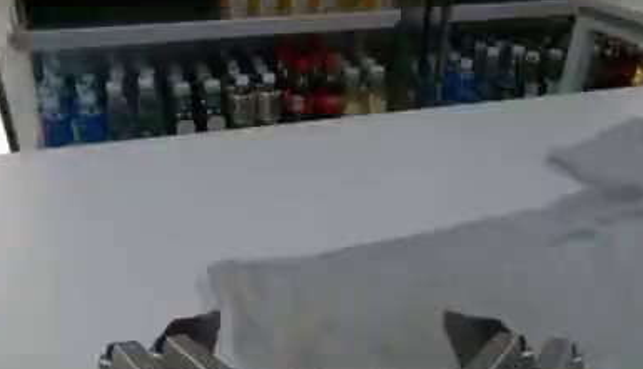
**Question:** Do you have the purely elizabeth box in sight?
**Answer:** No.

